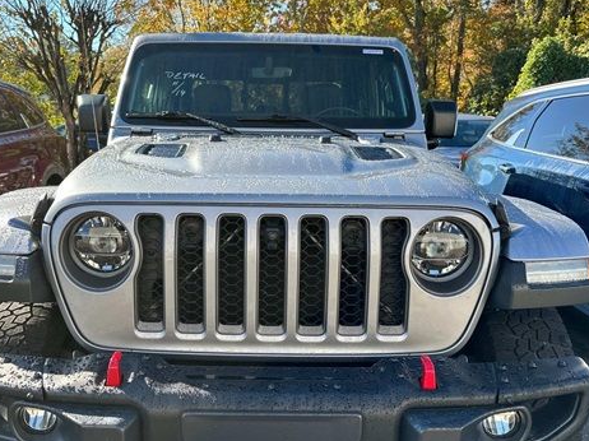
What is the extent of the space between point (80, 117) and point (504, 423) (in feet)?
9.23

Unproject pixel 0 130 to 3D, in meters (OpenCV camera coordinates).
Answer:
(-2.70, -0.83, 5.33)

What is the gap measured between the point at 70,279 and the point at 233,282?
56cm

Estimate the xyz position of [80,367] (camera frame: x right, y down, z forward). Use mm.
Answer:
(-717, 495, 1936)

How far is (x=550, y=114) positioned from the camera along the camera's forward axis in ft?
15.7

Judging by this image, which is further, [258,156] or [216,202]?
[258,156]

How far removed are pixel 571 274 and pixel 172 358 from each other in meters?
1.47

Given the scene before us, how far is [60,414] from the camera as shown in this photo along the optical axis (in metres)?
1.86

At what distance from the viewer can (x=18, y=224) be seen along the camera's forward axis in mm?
2065

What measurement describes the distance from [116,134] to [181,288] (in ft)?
5.25

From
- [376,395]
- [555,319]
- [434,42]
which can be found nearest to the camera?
[376,395]

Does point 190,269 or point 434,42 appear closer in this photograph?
point 190,269

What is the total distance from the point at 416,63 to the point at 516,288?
24716 mm

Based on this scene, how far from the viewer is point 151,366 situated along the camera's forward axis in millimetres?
1956

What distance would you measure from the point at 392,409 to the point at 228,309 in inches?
25.1

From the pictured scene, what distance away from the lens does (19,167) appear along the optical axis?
5.36m

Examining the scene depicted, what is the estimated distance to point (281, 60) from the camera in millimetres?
3618

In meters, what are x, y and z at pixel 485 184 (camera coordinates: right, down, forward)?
(1.66, -0.31, 5.23)

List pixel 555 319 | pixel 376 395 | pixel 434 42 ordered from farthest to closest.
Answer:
pixel 434 42 → pixel 555 319 → pixel 376 395

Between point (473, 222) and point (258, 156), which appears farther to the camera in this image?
point (258, 156)

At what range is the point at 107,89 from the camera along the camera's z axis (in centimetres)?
1282

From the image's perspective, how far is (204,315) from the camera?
1990mm

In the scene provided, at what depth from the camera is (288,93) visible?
139 inches
